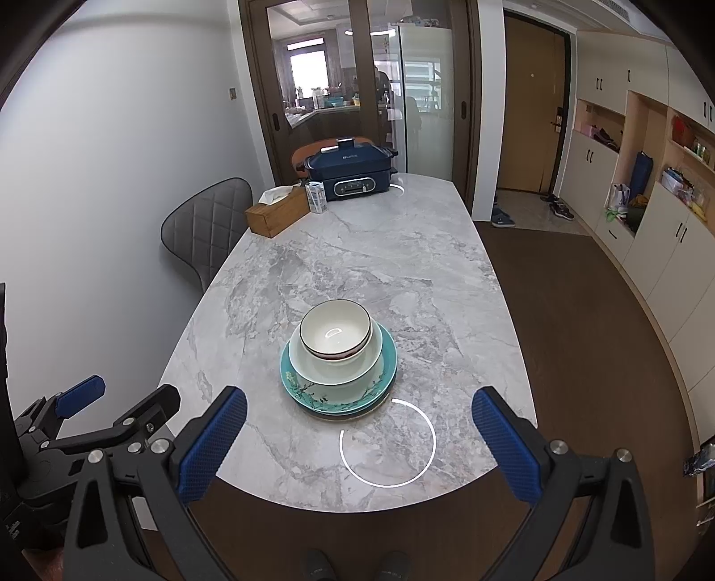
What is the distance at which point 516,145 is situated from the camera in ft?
7.628

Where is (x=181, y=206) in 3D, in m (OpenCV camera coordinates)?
(-0.742, -0.434, 0.921)

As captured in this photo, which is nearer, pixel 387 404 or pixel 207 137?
pixel 387 404

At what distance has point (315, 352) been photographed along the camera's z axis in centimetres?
42.1

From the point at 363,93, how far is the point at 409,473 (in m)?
2.076

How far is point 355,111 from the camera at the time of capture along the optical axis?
1643 mm

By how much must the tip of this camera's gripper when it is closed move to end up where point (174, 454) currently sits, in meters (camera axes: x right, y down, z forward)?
(-0.063, 0.012, -0.061)

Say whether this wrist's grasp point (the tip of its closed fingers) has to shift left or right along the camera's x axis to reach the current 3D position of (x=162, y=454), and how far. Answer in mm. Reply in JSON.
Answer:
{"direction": "left", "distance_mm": 68}

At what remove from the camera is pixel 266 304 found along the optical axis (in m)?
0.657

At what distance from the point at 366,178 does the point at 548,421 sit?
54.82 inches

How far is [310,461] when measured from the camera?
39.7 cm

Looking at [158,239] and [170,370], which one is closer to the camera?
[170,370]

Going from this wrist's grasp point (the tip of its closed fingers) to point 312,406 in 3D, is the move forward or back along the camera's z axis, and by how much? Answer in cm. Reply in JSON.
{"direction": "forward", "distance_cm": 29.4}

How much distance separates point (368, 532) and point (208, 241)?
1423 mm

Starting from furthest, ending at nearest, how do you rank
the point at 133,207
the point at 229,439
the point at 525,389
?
the point at 133,207 > the point at 525,389 > the point at 229,439

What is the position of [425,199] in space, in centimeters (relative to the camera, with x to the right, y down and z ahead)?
(25.3, -41.5, 95.5)

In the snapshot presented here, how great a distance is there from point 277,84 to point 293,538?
2.709m

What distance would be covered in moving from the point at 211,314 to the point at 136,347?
0.551 metres

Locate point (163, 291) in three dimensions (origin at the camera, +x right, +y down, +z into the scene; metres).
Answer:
(-0.865, -0.084, 0.995)

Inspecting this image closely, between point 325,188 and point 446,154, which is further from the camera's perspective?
point 446,154

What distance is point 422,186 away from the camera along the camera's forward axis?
1.042 metres

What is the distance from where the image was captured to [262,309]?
645mm

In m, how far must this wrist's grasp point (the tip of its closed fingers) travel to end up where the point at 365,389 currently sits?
0.344

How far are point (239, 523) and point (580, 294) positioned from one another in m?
2.553

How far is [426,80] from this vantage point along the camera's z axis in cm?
145.6

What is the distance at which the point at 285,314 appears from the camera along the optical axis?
627 millimetres

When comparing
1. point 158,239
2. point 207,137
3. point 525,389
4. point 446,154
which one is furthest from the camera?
point 446,154
